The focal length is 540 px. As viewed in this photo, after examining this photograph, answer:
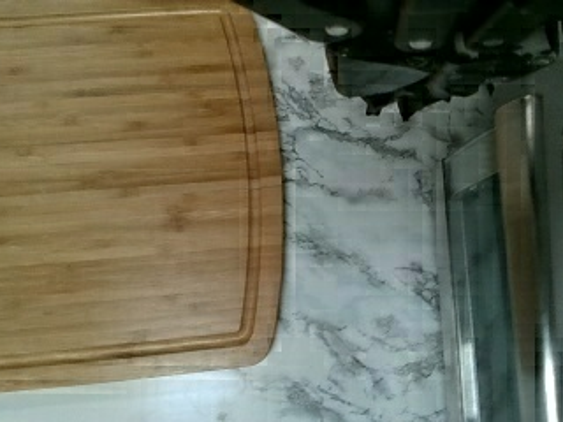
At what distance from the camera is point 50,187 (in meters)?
0.401

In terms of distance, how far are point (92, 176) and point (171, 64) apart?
0.349 ft

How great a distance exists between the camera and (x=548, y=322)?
19.1 cm

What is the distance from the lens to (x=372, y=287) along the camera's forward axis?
0.412 meters

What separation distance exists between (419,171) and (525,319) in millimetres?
249

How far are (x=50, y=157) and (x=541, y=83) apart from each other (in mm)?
335

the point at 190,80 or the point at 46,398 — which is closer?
the point at 46,398

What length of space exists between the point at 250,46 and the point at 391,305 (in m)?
0.230

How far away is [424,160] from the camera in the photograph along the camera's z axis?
1.433ft

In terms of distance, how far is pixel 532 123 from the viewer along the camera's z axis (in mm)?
208

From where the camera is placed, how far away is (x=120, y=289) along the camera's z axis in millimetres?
388

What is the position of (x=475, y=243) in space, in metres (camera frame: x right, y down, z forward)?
(0.132, 0.022, 0.367)

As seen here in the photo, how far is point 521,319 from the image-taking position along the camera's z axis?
0.199m

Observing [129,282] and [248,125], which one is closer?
[129,282]

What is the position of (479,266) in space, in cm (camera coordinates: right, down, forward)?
(13.4, 3.8, 36.5)

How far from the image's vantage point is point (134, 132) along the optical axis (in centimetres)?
41.2

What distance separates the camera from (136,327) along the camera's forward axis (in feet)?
1.255

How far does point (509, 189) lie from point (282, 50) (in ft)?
0.936

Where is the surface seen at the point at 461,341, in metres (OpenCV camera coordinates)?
(0.118, 0.086, 0.354)

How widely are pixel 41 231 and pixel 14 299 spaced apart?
0.050 m

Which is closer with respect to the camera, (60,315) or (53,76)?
(60,315)
